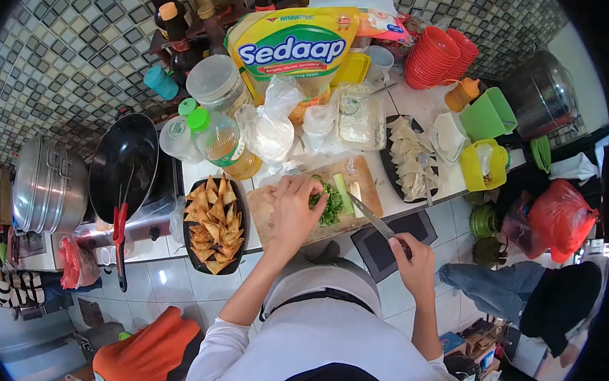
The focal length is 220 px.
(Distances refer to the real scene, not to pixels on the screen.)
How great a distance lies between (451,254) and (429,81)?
1.437 meters

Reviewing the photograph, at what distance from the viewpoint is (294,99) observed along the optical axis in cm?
28.7

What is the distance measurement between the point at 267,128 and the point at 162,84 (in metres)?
0.265

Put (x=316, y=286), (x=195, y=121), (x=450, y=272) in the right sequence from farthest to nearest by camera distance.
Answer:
(x=450, y=272)
(x=316, y=286)
(x=195, y=121)

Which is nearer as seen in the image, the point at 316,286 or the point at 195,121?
the point at 195,121

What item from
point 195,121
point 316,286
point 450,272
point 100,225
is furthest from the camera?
point 450,272

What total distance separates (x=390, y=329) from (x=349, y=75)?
52.2 centimetres

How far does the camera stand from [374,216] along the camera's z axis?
0.360 m

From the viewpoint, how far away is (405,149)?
1.548 ft

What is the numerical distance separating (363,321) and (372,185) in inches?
10.09

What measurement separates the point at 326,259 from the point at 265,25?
1229 mm

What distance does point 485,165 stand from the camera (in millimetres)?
404

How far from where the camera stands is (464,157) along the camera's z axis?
459mm

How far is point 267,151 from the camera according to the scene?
1.317ft

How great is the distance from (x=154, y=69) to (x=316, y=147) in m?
0.412

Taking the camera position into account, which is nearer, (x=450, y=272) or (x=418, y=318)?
(x=418, y=318)

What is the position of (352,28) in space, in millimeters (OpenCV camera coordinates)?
(80, -252, 261)

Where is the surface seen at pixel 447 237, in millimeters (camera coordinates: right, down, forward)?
(1127, 352, 1385)

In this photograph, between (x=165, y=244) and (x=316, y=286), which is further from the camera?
(x=165, y=244)

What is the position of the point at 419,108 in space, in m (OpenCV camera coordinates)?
(0.331, -0.235, 0.523)

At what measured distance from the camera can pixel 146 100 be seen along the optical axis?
580 millimetres

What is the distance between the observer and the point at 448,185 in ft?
1.572

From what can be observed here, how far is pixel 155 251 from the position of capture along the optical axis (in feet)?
2.048
